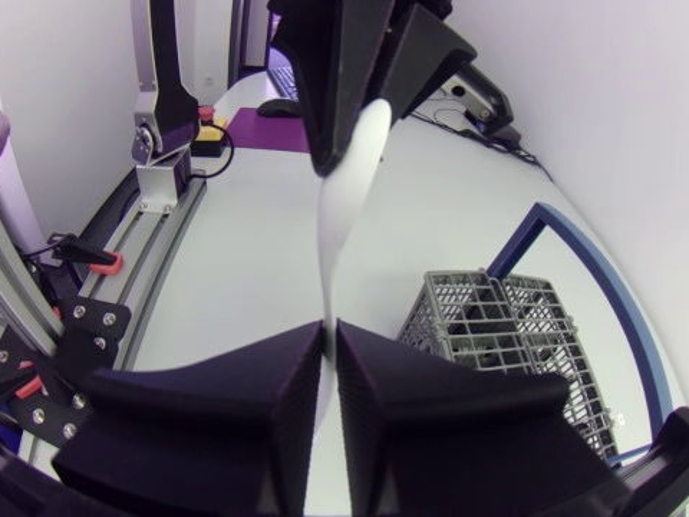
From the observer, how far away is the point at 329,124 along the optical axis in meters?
0.075

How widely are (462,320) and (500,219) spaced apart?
43.6 cm

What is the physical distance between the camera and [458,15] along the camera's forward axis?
130.8 cm

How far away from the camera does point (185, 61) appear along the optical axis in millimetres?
2033

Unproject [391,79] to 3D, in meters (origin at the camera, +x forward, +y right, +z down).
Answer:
(0.081, 0.014, -0.050)

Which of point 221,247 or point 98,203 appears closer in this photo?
point 221,247

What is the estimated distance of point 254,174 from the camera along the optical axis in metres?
0.550

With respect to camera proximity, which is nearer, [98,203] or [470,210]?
[470,210]

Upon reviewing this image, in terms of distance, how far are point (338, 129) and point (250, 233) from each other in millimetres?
389

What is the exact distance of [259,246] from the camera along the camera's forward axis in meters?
0.424

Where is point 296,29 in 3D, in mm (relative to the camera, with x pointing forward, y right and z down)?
(105, -18, -90)

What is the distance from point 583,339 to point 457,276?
1.054ft

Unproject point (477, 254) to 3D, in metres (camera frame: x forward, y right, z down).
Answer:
(0.494, 0.213, -0.004)

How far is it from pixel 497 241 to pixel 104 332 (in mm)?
581

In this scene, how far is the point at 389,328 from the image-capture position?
368mm

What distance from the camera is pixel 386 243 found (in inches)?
18.73

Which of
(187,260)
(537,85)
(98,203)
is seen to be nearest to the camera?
(187,260)

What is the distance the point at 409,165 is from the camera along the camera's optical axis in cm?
67.4

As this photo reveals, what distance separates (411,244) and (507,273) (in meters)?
0.225

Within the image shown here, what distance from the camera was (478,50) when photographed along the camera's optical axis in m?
1.172

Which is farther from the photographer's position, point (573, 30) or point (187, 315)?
point (573, 30)

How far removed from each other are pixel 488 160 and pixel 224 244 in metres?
0.726

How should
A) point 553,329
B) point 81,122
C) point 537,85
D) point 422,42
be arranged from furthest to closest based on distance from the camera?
point 81,122, point 537,85, point 553,329, point 422,42
